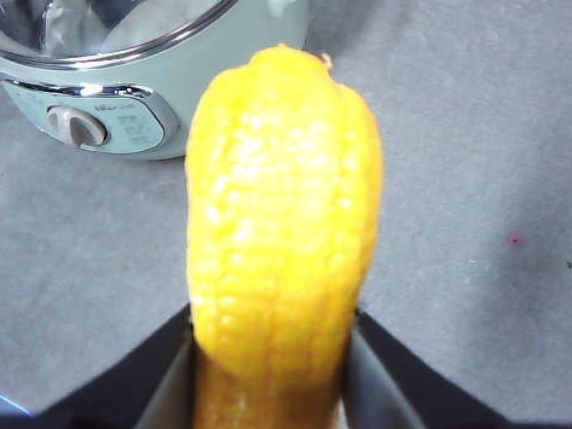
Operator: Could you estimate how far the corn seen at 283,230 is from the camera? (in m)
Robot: 0.099 m
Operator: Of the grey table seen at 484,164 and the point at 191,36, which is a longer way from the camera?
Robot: The grey table seen at 484,164
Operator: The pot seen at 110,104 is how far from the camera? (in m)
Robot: 0.340 m
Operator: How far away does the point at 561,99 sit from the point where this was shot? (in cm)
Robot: 41.7 cm
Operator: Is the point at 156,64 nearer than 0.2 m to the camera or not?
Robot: No
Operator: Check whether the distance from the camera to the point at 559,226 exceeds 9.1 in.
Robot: Yes
